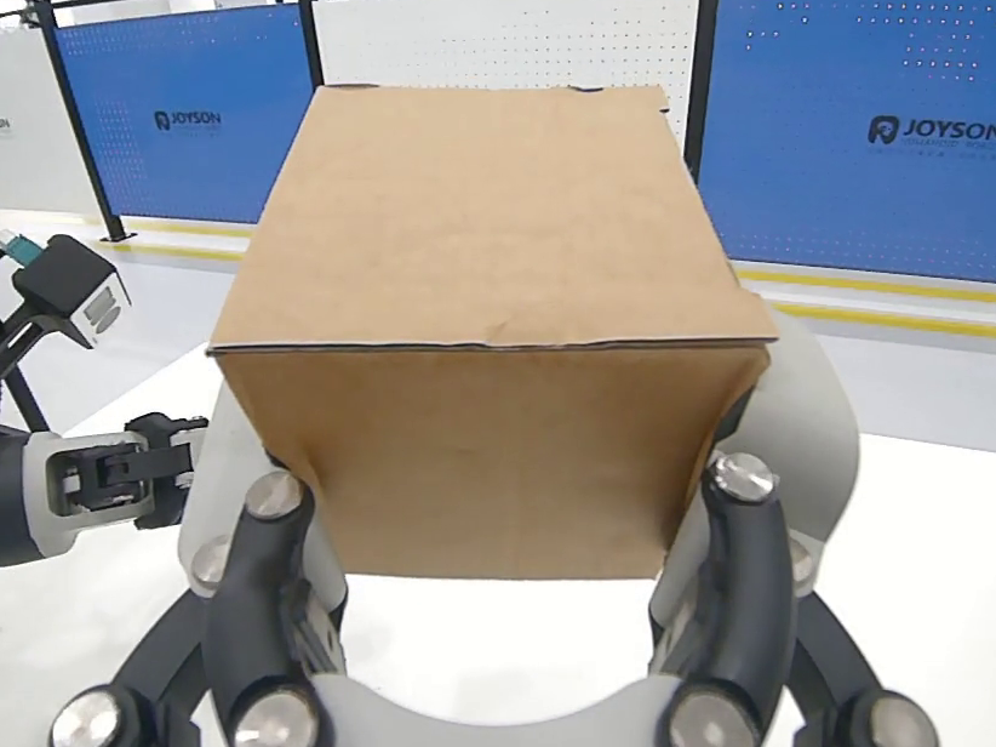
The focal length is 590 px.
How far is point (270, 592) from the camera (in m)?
0.076
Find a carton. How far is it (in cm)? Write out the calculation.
Pixel: (491, 325)
Edges: (212, 333), (778, 333)
Size in pixels = 778 - 212 = 566 px
Actual size: about 7.9 cm
Distance from the camera = focal length * actual size / size in pixels = 590 * 7.9 / 566 = 8.2 cm
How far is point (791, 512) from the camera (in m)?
0.086
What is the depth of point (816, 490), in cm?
8.5
